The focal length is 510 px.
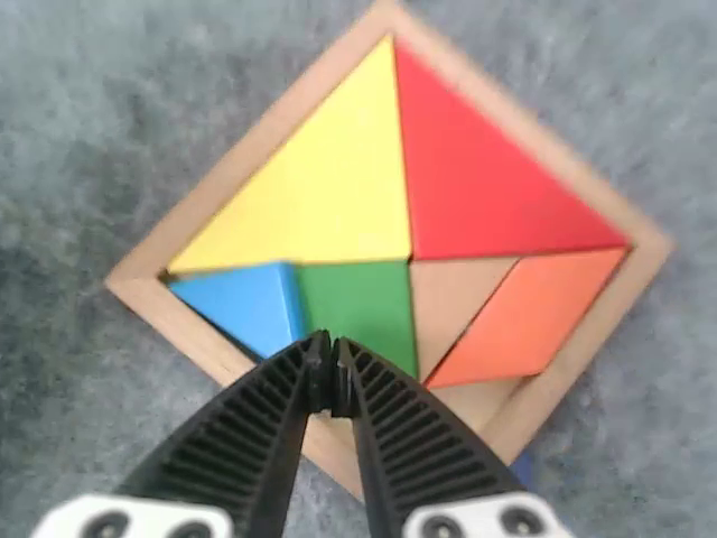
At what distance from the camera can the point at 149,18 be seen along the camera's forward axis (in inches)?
6.19

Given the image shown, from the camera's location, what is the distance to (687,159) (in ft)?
0.572

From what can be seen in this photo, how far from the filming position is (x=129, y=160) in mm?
153

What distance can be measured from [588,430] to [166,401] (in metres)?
0.130

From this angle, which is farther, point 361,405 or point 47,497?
point 47,497

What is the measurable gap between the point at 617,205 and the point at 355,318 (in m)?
0.090

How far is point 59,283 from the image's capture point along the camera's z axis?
0.147 metres

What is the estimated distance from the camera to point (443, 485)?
0.082 meters

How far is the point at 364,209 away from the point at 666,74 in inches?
4.68

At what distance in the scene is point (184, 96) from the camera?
156 millimetres

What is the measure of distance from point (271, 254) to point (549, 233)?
85 millimetres

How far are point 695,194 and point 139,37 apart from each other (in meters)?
0.188

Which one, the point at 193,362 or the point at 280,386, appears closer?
the point at 280,386

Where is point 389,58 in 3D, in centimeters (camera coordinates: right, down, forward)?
(1.1, -6.3, 15.7)

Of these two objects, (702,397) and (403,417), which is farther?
(702,397)

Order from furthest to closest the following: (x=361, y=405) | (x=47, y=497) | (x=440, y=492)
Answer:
(x=47, y=497) > (x=361, y=405) > (x=440, y=492)

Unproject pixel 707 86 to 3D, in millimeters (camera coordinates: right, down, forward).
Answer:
(125, -62, 178)

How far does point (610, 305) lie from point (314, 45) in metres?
0.123

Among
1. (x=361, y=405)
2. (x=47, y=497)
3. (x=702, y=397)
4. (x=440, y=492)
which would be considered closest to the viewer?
(x=440, y=492)

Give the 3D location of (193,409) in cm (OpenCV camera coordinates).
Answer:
(-4.7, 4.3, 15.0)

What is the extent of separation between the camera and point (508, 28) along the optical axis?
0.562ft

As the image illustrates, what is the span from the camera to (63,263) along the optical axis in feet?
0.486

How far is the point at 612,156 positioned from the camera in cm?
17.1
